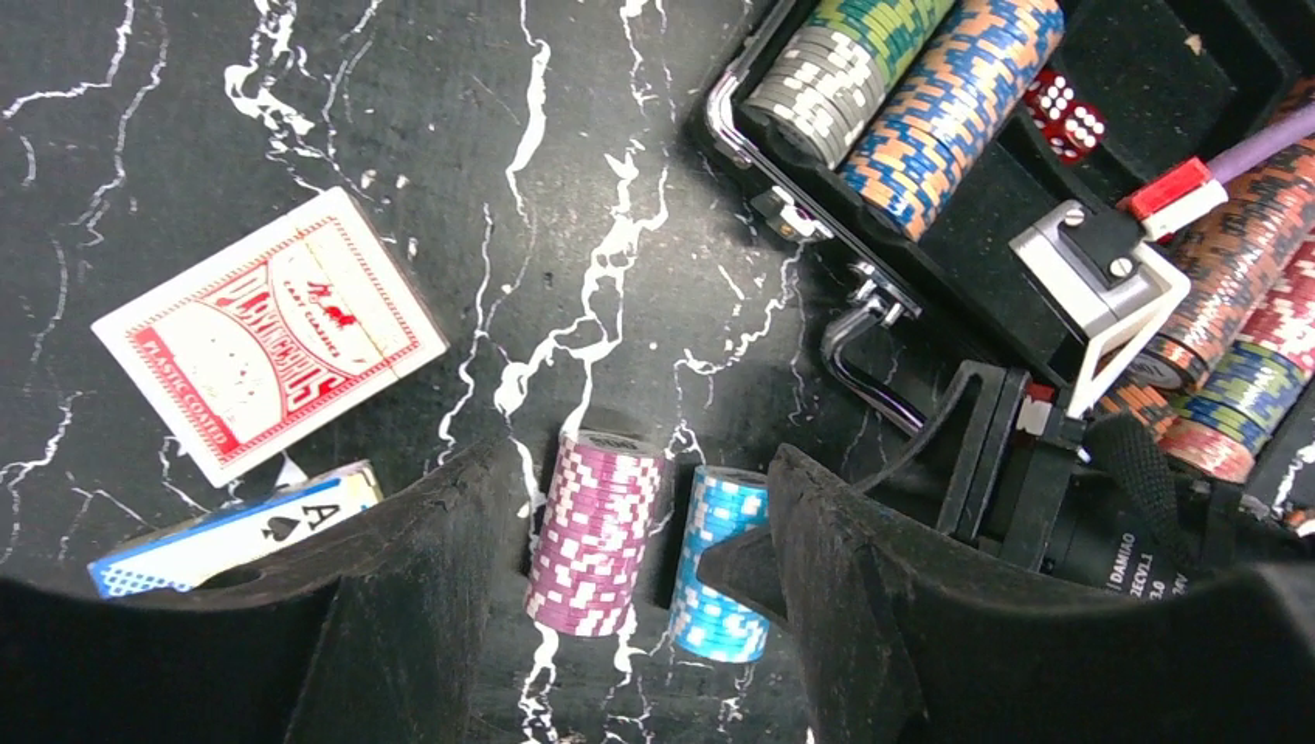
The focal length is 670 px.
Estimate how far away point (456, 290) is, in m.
0.252
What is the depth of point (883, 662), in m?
0.078
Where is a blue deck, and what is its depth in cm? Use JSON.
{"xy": [233, 535], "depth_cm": 22.5}
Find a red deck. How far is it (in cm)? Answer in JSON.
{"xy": [272, 334], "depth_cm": 22.3}
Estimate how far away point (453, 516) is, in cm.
10.7
